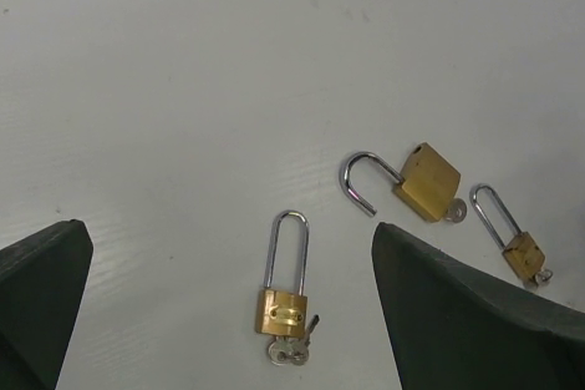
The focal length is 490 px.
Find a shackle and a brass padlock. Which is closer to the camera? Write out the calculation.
Shackle: at (281, 216), depth ≈ 32.0 cm
Brass padlock: at (525, 258), depth ≈ 38.0 cm
Comparison: 32.0 < 38.0
Closer to the camera: shackle
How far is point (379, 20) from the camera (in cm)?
40.0
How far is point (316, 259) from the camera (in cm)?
32.4
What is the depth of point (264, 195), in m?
0.32
